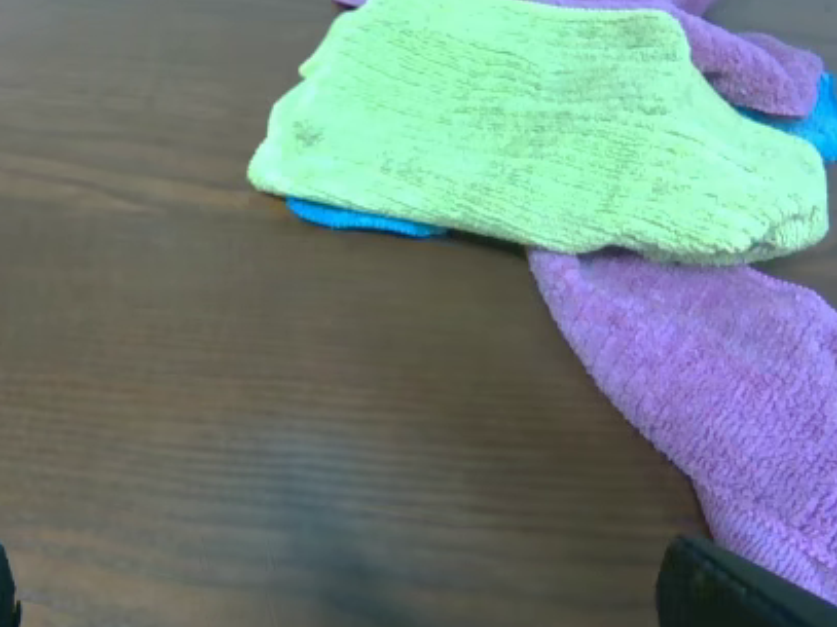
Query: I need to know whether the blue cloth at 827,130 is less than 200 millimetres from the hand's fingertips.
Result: No
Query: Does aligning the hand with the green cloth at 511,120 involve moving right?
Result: Yes
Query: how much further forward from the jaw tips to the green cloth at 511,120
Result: Roughly 23.7 centimetres
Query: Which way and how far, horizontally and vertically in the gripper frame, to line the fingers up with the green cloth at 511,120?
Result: Right by 8.0 centimetres and up by 4.0 centimetres
